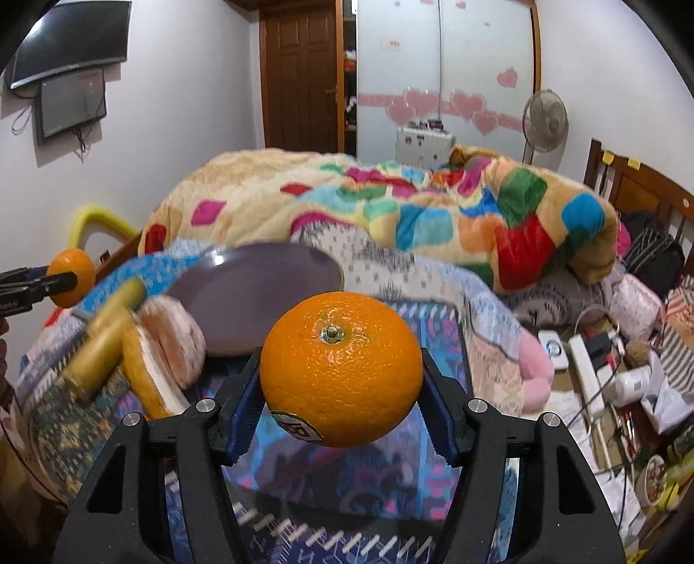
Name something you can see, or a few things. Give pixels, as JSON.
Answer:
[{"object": "power strip", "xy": [588, 373]}]

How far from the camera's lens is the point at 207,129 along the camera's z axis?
166.5 cm

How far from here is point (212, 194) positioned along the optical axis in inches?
24.85

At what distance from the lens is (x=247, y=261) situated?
321mm

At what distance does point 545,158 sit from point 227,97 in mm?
2579

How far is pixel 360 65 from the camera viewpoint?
1459 millimetres

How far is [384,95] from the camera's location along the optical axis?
157.0cm

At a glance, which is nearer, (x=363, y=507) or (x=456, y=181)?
(x=363, y=507)

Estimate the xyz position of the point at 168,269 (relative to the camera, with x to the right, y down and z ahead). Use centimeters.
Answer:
(-24.5, -2.6, 33.0)

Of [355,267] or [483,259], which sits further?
[483,259]

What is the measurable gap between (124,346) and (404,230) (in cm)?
49.2

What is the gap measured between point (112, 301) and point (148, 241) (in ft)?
1.716

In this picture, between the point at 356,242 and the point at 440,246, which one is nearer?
the point at 356,242

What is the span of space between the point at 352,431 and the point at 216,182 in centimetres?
76.7

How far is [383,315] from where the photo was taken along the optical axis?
95mm

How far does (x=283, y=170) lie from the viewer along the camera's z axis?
81.6 cm

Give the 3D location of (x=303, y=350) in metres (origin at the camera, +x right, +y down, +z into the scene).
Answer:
(-0.011, 0.020, 0.083)

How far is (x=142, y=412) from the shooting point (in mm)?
155
